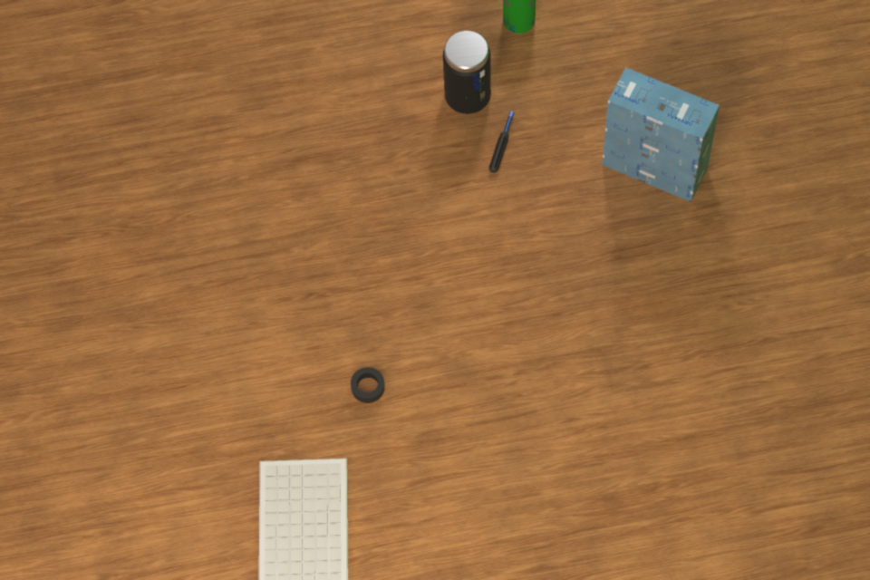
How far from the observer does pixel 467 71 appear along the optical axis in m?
3.245

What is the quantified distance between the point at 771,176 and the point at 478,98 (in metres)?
0.481

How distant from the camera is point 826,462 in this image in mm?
3106

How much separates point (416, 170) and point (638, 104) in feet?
1.306

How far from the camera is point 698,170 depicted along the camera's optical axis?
10.537 feet

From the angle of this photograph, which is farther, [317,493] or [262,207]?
[262,207]

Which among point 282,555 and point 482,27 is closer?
point 282,555

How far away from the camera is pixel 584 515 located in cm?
308.3

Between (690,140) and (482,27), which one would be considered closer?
(690,140)

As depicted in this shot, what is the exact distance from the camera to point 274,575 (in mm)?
3043

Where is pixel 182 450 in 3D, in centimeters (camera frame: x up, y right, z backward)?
(-24.2, -38.0, -314.3)

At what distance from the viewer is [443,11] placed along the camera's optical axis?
3.451 meters

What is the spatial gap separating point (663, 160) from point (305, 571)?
2.731ft

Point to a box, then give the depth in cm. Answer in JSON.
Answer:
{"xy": [659, 134], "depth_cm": 315.2}

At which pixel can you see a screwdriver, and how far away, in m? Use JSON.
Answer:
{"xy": [500, 146], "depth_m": 3.326}

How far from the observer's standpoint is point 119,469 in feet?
10.280

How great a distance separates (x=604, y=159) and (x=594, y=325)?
0.279 m

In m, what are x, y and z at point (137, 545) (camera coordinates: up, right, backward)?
(-0.377, -0.439, -3.083)

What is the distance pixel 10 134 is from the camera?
11.081ft
